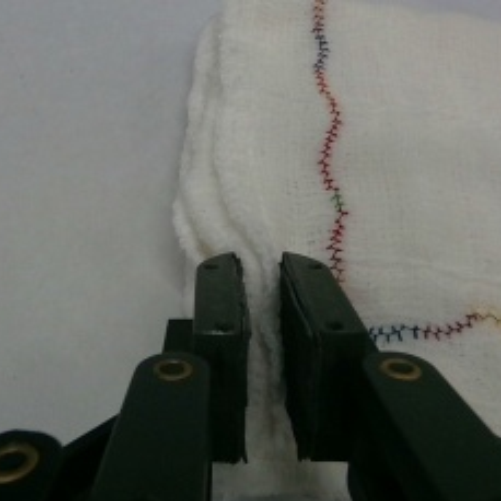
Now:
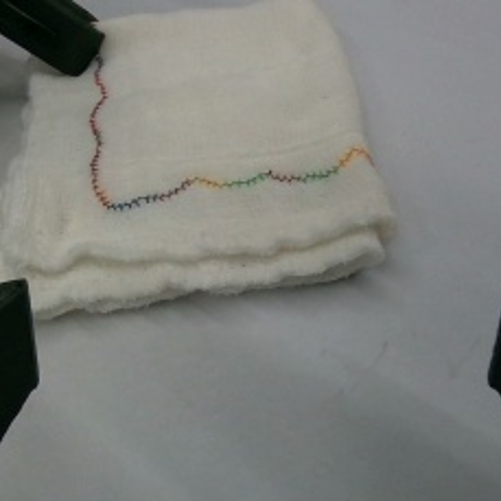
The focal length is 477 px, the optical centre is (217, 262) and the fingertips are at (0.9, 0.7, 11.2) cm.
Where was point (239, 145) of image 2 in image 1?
out of view
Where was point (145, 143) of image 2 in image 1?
[411, 231]
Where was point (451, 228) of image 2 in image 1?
out of view
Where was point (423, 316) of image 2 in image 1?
out of view
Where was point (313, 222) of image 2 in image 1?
out of view
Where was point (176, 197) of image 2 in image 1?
[459, 340]
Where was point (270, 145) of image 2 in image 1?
out of view
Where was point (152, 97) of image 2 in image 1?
[413, 148]
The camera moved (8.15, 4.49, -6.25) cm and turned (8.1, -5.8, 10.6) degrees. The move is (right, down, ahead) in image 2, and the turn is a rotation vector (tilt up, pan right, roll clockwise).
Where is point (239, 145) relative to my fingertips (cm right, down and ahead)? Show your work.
Match in image 1: out of view, so can't triangulate
Depth: about 16.8 cm
Right of the camera = (x - centre x) * depth / focal length = (239 - 217) * 16.8 / 477 = 0.8 cm
Down from the camera = (y - centre y) * depth / focal length = (145 - 262) * 16.8 / 477 = -4.1 cm
Offset = (right, down, depth) - fingertips = (0.8, -4.1, 16.8) - (0.9, 0.7, 11.2) = (-0.1, -4.8, 5.6) cm
If I closed now, would that point be between the fingertips? no
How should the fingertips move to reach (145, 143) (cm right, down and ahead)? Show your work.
Match in image 1: (411, 231)
Lens distortion: small
Corrected for the turn = (411, 231) rotated by (-8.1, 5.8, -10.6) degrees = (465, 257)
Parallax in x = 465 - 145 = 320 px
Pixels from centre = 465 - 217 = 248 px
Depth = (focal length * move right - pixels from centre * move ahead) / parallax = (477 * 8.15 - 248 * (-6.25)) / 320 = (3887.55 - (-1550)) / 320 = 5437.55 / 320 = 17.0 cm
Right of the camera = (x - centre x) * depth / focal length = (145 - 217) * 17.0 / 477 = -2.6 cm
Down from the camera = (y - centre y) * depth / focal length = (143 - 262) * 17.0 / 477 = -4.2 cm
Offset = (right, down, depth) - fingertips = (-2.6, -4.2, 17.0) - (0.9, 0.7, 11.2) = (-3.5, -4.9, 5.8) cm
If I closed now, would that point be between the fingertips? no
